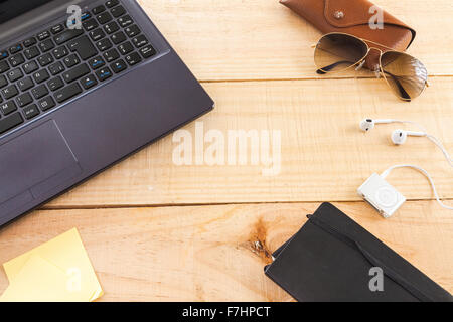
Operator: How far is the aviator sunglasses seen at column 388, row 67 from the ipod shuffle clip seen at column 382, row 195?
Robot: 15 cm
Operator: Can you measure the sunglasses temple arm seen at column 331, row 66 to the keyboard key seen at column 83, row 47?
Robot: 27 cm
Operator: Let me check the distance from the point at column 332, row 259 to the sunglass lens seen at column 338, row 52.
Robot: 24 cm
